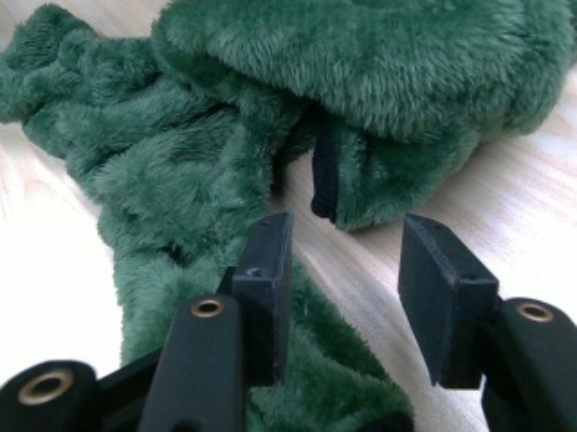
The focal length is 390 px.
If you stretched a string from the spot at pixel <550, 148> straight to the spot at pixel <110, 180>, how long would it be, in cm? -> They're about 15.4cm apart.
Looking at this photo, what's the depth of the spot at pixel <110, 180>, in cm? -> 13.3cm from the camera.
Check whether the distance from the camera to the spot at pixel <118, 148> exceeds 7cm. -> yes
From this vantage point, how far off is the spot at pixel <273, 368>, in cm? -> Around 6.9cm.
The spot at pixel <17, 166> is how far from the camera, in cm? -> Approximately 18.6cm.
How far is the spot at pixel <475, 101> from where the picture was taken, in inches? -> 4.0in.
